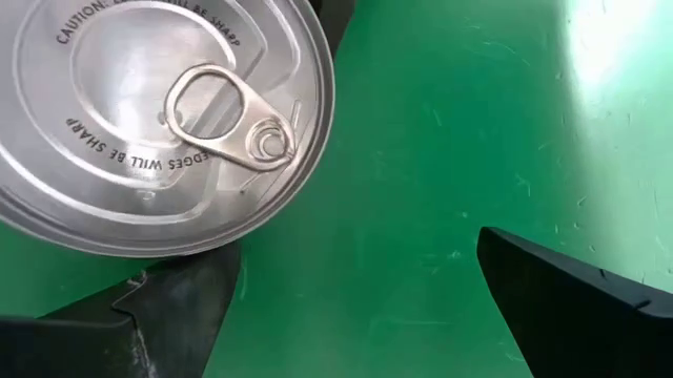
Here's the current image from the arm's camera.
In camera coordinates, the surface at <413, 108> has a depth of 146 millimetres.
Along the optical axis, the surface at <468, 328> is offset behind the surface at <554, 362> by 59 millimetres.
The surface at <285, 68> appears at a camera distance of 94 millimetres.
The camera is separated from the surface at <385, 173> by 136 millimetres.
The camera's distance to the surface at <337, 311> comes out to 120 millimetres.
